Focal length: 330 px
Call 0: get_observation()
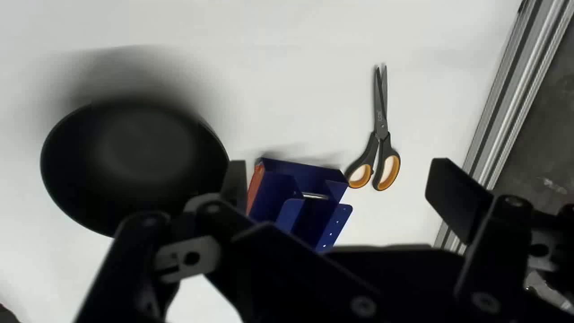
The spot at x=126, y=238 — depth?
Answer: approximately 0.092 m
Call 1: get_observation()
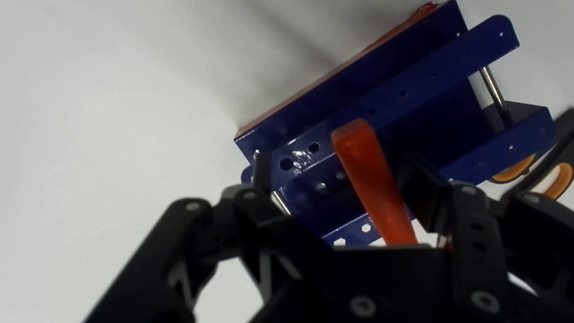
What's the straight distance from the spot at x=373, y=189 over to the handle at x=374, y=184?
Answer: approximately 0.003 m
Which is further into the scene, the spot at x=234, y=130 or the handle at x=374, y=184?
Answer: the spot at x=234, y=130
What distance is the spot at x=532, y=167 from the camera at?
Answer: approximately 0.338 m
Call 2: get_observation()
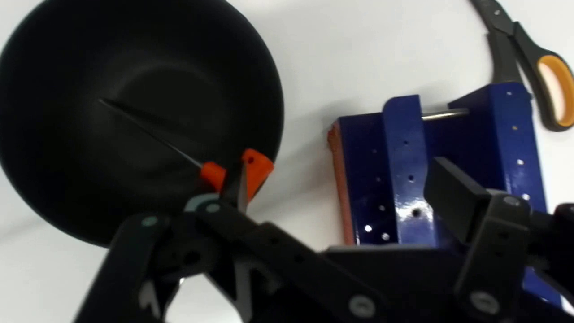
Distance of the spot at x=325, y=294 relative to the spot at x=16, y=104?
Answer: approximately 0.257 m
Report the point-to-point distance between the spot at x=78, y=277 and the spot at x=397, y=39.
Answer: approximately 0.374 m
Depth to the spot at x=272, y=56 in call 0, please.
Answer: approximately 0.377 m
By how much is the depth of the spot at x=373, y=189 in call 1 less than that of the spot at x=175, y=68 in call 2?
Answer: 0.130 m
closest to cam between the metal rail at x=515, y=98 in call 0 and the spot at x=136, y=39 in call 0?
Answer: the spot at x=136, y=39 in call 0
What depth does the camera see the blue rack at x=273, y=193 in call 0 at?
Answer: approximately 0.428 m
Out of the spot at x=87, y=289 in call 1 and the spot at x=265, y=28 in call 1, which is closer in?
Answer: the spot at x=265, y=28 in call 1
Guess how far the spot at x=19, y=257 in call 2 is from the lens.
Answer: approximately 0.295 m
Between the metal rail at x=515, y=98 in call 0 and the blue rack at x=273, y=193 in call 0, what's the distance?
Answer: approximately 0.370 m
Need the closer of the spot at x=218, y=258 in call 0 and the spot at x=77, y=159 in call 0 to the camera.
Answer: the spot at x=218, y=258 in call 0
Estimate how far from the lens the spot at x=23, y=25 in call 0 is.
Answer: approximately 0.315 m
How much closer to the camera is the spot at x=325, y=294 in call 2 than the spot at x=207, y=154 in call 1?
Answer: 0.264 m
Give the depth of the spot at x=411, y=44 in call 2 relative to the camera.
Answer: approximately 0.329 m
